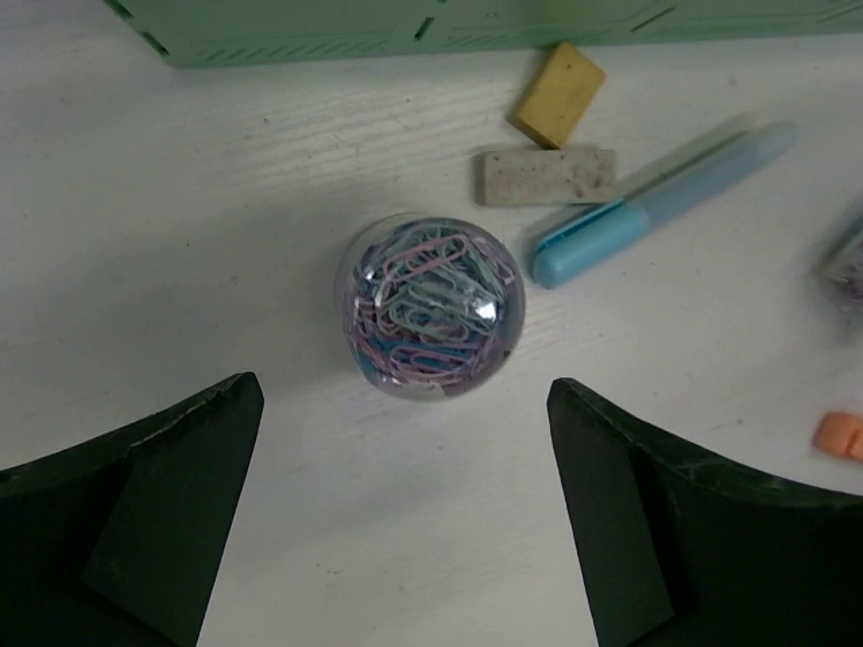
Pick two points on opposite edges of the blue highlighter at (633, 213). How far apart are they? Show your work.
Actual size: about 12.1 cm
Edges: (533, 271), (792, 124)
Apparent size = sqrt((792 - 533)^2 + (271 - 124)^2) = 298 px
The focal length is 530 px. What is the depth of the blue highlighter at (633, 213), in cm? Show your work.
Depth = focal length * actual size / apparent size = 530 * 12.1 / 298 = 21.5 cm
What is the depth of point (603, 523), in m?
0.105
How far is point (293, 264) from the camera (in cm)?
20.2
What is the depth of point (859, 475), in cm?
28.6
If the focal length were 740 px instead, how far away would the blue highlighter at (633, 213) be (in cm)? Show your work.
Depth = focal length * actual size / apparent size = 740 * 12.1 / 298 = 30.0 cm
